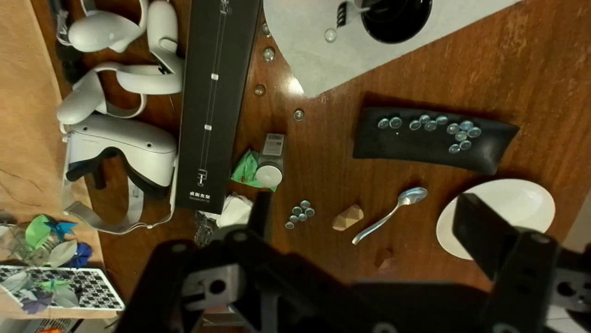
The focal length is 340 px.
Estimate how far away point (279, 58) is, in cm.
53.1
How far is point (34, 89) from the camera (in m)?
0.568
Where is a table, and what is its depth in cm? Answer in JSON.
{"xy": [323, 175], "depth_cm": 65.8}
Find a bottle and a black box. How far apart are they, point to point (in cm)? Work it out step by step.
Bottle: pixel (272, 158), depth ~ 53.7 cm
Black box: pixel (216, 101), depth ~ 50.5 cm
Difference across the image ~ 11.7 cm
Depth difference = 53.7 - 50.5 = 3.2 cm
Distance = sqrt(difference across the image**2 + depth difference**2) = sqrt(11.7**2 + 3.2**2) = 12.1 cm
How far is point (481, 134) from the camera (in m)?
0.570
